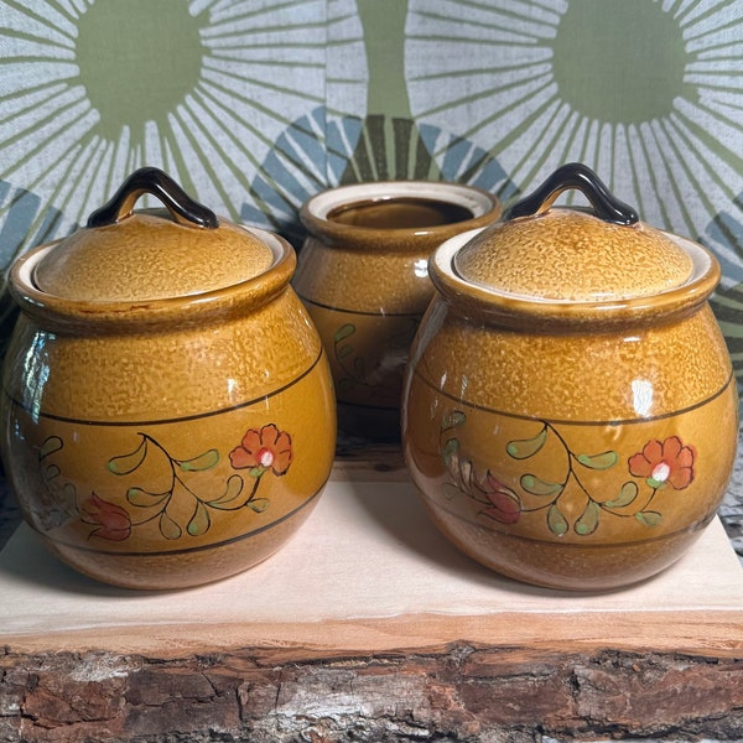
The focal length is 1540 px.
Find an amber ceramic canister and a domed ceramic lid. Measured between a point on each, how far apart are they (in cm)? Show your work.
Amber ceramic canister: pixel (572, 394), depth ≈ 63.4 cm
Domed ceramic lid: pixel (573, 248), depth ≈ 64.8 cm
Offset across the image ≈ 6.1 cm
Depth offset = 64.8 − 63.4 = 1.4 cm
Straight-line distance = √(offset across the image² + depth offset²) = √(6.1² + 1.4²) = 6.3 cm
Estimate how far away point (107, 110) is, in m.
0.806
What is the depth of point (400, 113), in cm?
83.6
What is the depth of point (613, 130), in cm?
82.6
